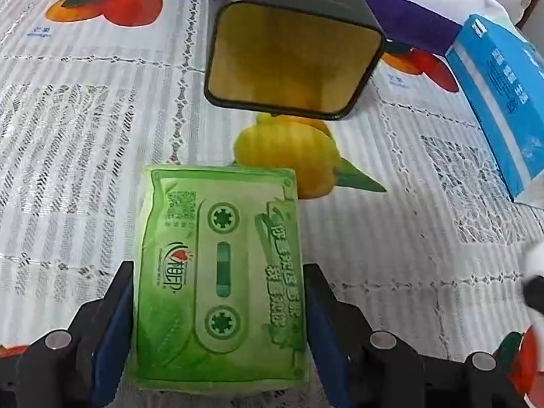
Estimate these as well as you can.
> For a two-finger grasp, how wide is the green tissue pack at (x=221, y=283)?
Roughly 4.9 centimeters
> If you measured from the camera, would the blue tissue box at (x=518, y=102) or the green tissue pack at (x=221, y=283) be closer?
The green tissue pack
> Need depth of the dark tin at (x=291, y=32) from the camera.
Roughly 14.4 centimeters
